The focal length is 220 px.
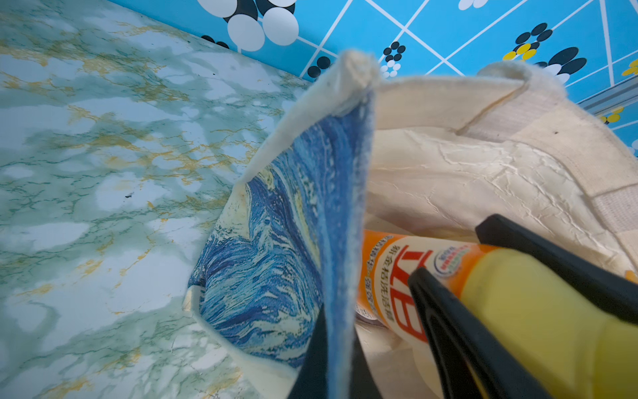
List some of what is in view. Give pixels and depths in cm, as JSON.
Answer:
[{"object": "yellow-capped orange bottle", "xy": [389, 276], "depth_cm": 12.5}]

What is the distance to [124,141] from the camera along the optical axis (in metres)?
0.25

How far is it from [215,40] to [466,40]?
432 millimetres

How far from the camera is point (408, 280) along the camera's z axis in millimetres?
102

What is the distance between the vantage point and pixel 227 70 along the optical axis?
0.35 metres

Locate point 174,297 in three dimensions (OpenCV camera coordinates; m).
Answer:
(-0.163, 0.108, 0.235)

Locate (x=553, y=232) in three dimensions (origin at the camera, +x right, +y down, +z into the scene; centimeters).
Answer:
(18.1, 3.4, 18.0)

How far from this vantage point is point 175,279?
24.0 centimetres

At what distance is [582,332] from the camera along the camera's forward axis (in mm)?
71

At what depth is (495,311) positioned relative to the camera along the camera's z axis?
8.0 centimetres

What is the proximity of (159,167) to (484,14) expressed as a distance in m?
0.52

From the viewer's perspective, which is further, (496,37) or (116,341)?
(496,37)

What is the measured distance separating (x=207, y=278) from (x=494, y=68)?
287 mm

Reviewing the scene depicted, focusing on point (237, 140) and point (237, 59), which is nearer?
point (237, 140)

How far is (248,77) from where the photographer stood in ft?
1.20

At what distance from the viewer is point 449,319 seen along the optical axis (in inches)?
2.97

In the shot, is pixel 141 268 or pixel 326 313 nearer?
pixel 326 313

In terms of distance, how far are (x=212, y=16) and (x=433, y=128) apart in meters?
0.37
